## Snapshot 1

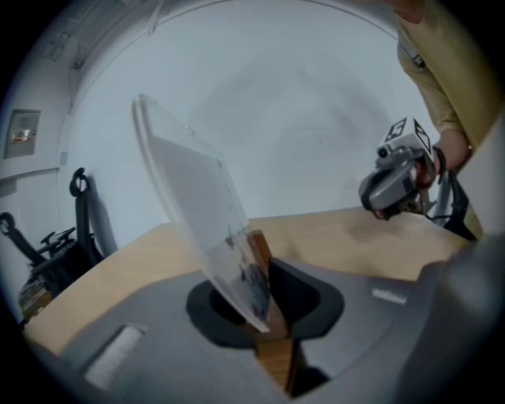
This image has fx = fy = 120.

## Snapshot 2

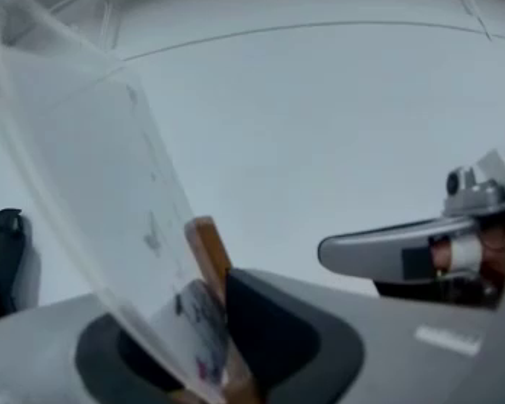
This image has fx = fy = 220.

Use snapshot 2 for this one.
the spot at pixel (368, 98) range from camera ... 888 millimetres.
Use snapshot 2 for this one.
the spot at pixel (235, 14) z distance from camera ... 971 millimetres.
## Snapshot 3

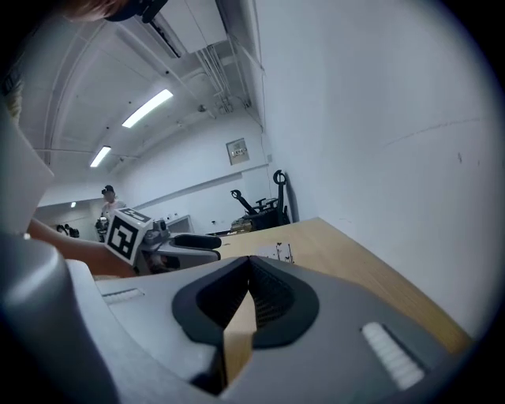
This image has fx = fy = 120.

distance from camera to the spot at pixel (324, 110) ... 333 millimetres.
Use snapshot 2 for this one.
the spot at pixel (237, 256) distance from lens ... 889 millimetres.
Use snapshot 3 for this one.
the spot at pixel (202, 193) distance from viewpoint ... 2890 millimetres.
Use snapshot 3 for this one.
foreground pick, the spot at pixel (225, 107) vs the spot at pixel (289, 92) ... The spot at pixel (289, 92).
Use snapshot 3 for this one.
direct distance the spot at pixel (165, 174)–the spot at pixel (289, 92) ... 3508 millimetres.
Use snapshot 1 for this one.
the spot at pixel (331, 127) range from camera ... 335 millimetres.
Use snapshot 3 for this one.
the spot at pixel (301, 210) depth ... 1073 millimetres.
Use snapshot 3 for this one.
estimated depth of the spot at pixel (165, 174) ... 2872 millimetres.
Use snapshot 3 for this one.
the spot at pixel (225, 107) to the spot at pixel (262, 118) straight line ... 1076 millimetres.
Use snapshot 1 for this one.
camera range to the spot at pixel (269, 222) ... 358 millimetres.
